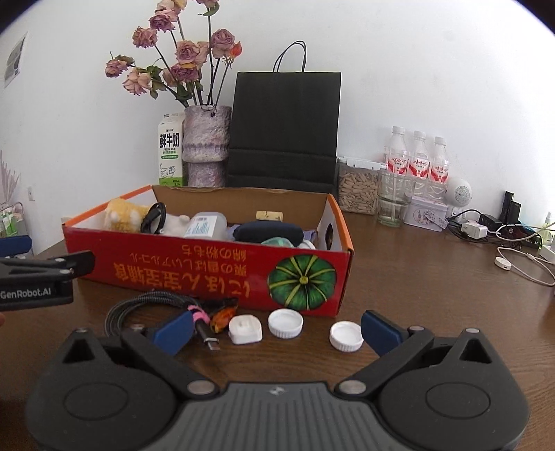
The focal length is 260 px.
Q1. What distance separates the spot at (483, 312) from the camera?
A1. It's about 24.5 cm away.

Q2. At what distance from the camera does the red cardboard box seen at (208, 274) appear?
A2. I'd estimate 23.1 cm.

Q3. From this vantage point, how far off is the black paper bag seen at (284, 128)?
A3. Approximately 54.8 cm.

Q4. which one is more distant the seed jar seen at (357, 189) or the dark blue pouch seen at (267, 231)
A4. The seed jar is further away.

